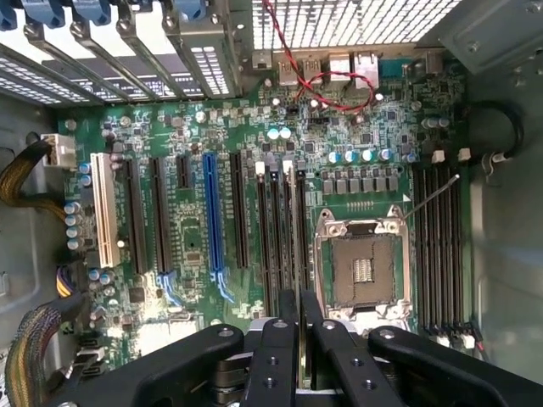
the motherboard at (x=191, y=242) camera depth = 268 mm
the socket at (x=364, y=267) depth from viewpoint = 271 mm
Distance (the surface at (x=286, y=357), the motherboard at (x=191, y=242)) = 193 mm
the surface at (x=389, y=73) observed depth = 261 mm
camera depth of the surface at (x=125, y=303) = 269 mm
